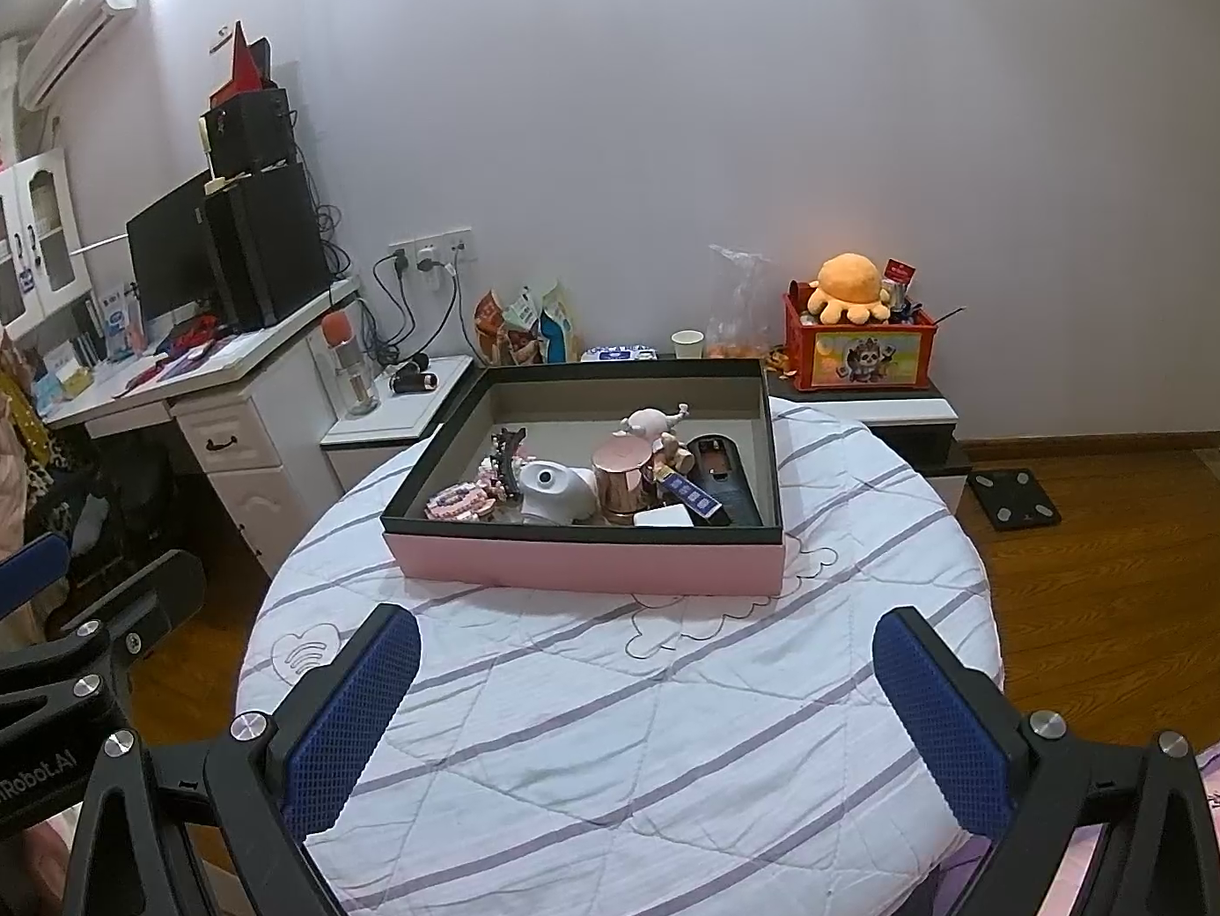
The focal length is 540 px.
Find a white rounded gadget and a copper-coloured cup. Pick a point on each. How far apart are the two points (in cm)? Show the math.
White rounded gadget: pixel (557, 491), depth ≈ 38.2 cm
Copper-coloured cup: pixel (623, 480), depth ≈ 39.3 cm
Difference across the image ≈ 4.7 cm
Depth difference = 39.3 − 38.2 = 1.1 cm
Distance = √(difference across the image² + depth difference²) = √(4.7² + 1.1²) = 4.8 cm
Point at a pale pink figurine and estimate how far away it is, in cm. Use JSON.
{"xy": [654, 424], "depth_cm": 46.4}
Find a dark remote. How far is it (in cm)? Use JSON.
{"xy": [724, 476], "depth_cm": 43.1}
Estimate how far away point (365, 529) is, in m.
0.44
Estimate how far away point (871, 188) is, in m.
1.11
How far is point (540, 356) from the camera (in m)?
1.30
